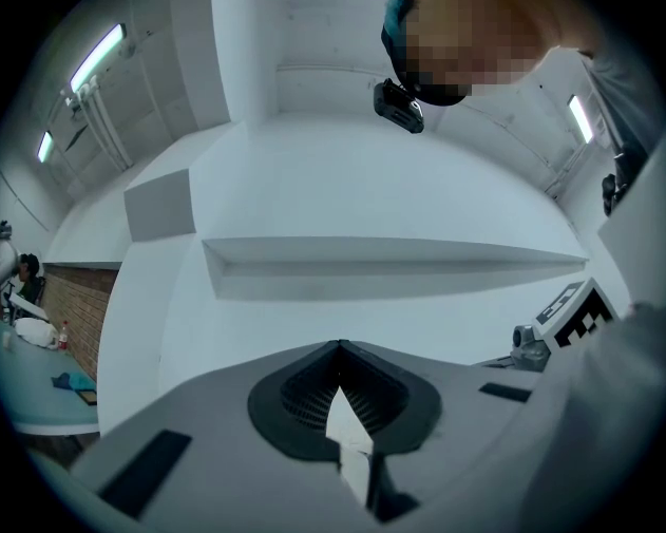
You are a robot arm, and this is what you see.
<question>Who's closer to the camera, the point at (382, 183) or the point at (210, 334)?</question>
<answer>point at (210, 334)</answer>
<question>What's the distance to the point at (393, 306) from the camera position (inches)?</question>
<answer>20.8</answer>
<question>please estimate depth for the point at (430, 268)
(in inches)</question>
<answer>24.0</answer>
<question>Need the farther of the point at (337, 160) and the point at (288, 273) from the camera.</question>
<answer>point at (337, 160)</answer>
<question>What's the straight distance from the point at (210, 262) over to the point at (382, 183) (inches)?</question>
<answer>28.7</answer>
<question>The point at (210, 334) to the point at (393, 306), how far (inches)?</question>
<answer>24.9</answer>
